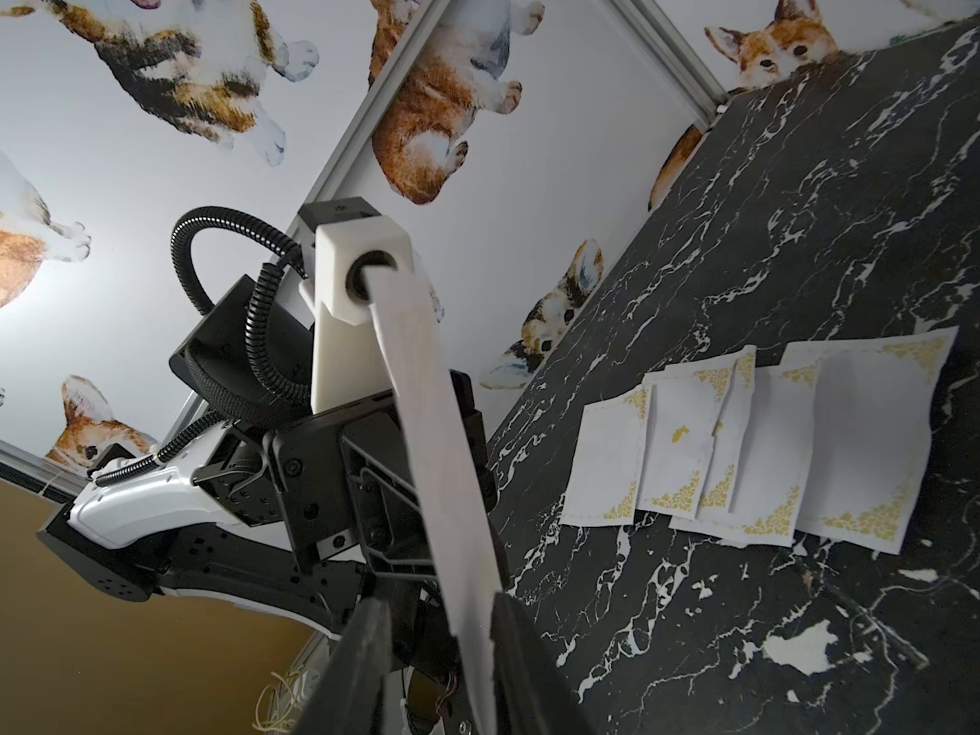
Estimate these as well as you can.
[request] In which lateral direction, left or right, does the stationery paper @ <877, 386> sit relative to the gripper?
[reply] right
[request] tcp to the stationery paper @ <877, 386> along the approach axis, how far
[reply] 20.4 cm
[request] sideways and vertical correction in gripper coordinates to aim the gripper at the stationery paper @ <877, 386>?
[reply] right: 29.5 cm; down: 5.8 cm
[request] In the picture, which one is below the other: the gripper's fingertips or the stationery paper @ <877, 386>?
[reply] the gripper's fingertips
